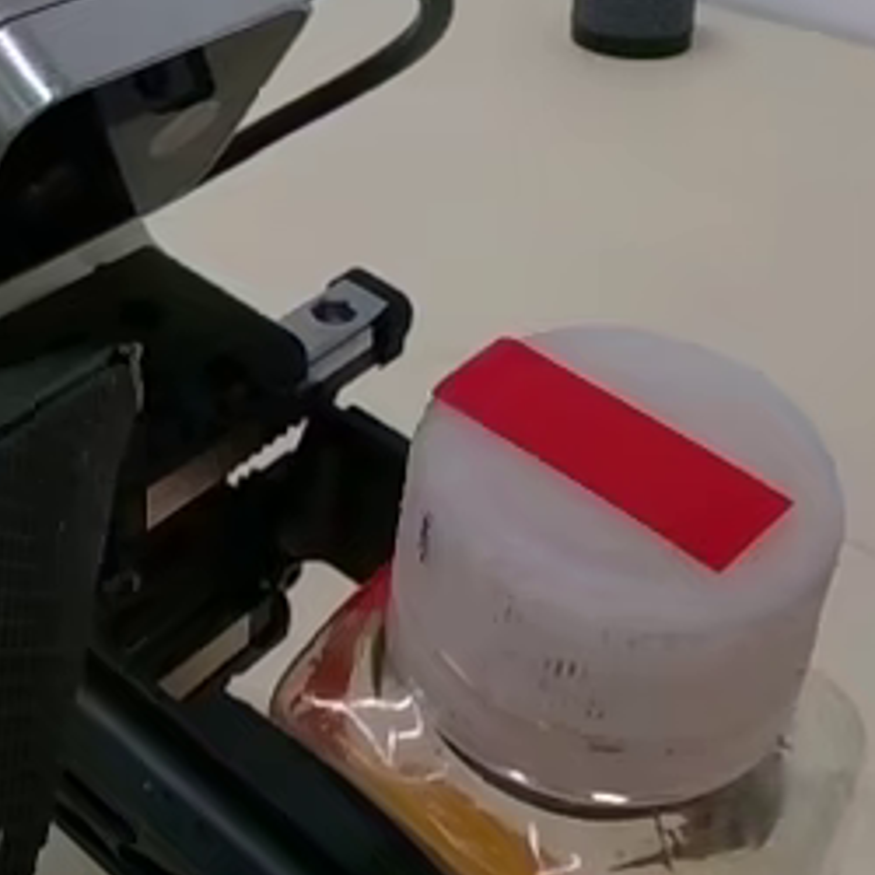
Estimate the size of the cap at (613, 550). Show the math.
Physical span ≈ 4.5 cm
Opposite edges: (552, 795), (666, 340)
Span in the image = √((666 − 552)² + (795 − 340)²) = 469 px
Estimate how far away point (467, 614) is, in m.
0.121
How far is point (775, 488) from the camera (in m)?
0.123
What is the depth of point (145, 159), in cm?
15.6
